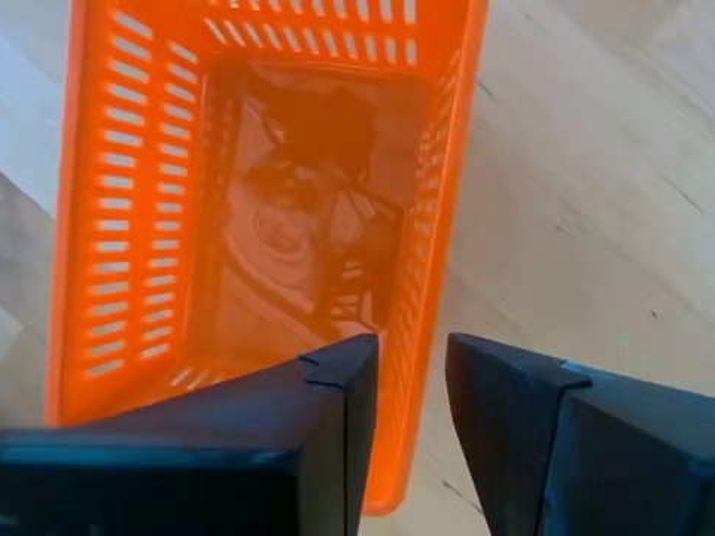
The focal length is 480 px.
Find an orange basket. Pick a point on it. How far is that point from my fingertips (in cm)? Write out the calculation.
Where the fingertips would meet: pixel (416, 357), depth ≈ 11.0 cm
Orange basket: pixel (268, 112), depth ≈ 19.3 cm
Forward = object depth - fingertip depth = 19.3 - 11.0 = 8.3 cm
Right of the fingertips ≈ -5.1 cm
Down from the fingertips ≈ -8.3 cm
Distance = √(forward² + right² + down²) = √(8.3² + (-5.1)² + (-8.3)²) = 12.8 cm
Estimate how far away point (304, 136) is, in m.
0.191
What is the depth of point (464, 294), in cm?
18.9
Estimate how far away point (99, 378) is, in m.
0.160
